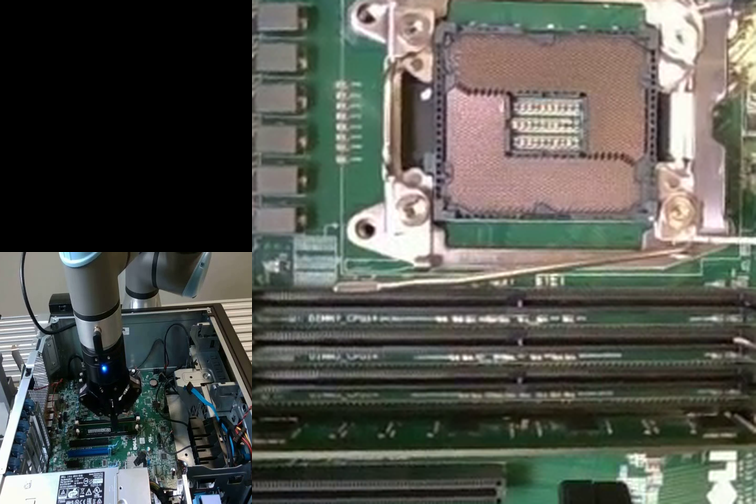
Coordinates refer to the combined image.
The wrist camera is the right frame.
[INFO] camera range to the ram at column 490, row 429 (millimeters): 182
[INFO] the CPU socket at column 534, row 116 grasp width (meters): 0.058
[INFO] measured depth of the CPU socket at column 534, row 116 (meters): 0.193
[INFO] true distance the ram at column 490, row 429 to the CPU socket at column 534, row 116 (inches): 3.2
